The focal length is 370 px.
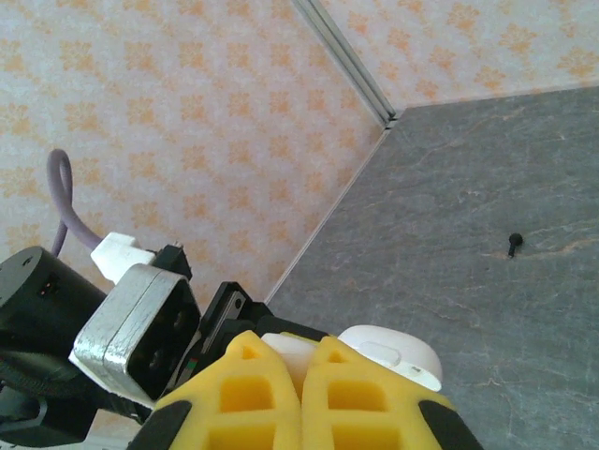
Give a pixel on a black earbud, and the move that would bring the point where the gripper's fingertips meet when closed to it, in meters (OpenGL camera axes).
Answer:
(514, 244), offset (0.272, 0.007, -0.375)

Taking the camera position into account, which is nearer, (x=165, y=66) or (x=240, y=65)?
(x=165, y=66)

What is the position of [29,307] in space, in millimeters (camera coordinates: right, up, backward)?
(-139, -44, -184)

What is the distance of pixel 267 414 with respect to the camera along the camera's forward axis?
0.059 metres

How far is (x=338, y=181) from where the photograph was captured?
2.966ft

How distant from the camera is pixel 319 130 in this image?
851mm

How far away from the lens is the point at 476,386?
402 millimetres

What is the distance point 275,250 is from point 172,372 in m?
0.682

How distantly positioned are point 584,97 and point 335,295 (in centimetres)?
49.0

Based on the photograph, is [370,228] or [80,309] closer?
[80,309]

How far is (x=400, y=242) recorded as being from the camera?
0.612 m

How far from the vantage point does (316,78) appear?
2.704 feet

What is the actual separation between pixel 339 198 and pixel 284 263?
7.93 inches

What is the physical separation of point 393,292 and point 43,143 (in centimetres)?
60.5

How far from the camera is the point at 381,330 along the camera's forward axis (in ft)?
0.496

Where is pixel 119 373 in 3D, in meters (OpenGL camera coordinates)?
(-0.065, -0.054, -0.129)

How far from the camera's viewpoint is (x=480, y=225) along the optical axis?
526 mm

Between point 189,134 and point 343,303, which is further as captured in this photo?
point 189,134
